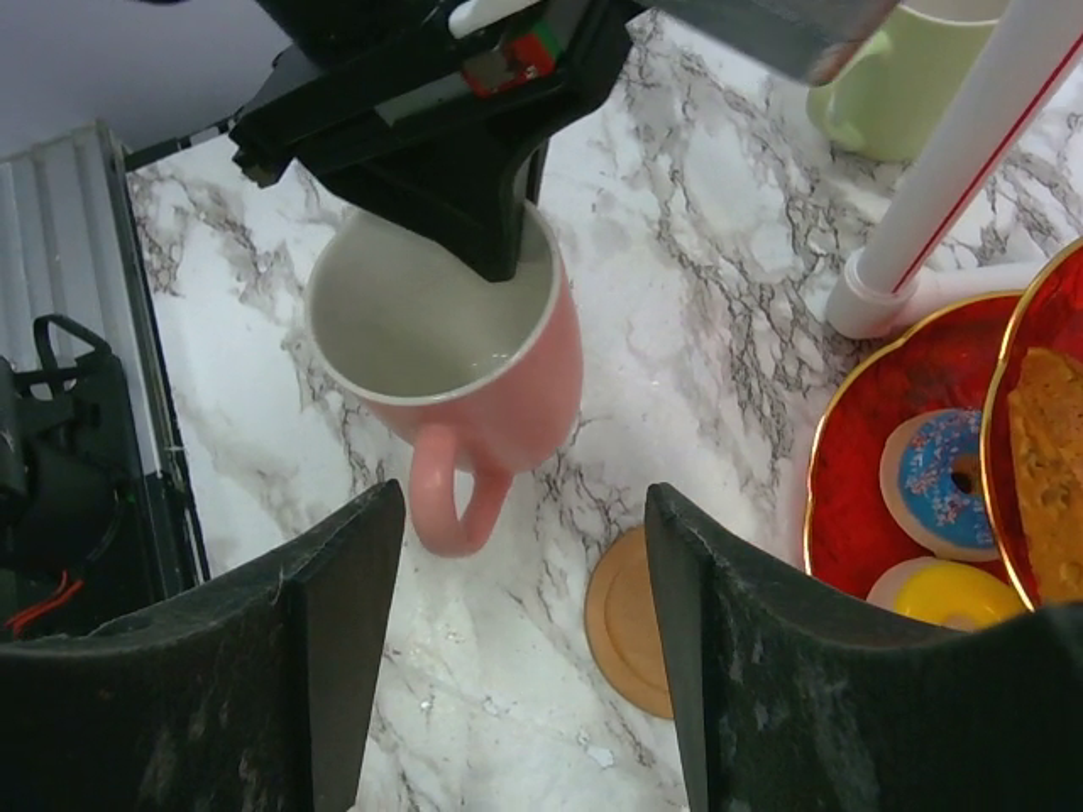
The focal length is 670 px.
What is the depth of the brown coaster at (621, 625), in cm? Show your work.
Actual size ≈ 7.0 cm
Edge pixels: (609, 549), (634, 704)
Apparent size = √((634 − 609)² + (704 − 549)²) = 157 px
Distance from the camera = focal length × actual size / apparent size = 670 × 7.0 / 157 = 29.9 cm
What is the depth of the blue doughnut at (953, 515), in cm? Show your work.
Actual size ≈ 5.6 cm
Edge pixels: (936, 415), (949, 543)
Apparent size = √((949 − 936)² + (543 − 415)²) = 129 px
Distance from the camera = focal length × actual size / apparent size = 670 × 5.6 / 129 = 29.1 cm
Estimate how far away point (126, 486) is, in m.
0.36
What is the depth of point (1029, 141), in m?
0.38
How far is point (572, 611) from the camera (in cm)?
31.8
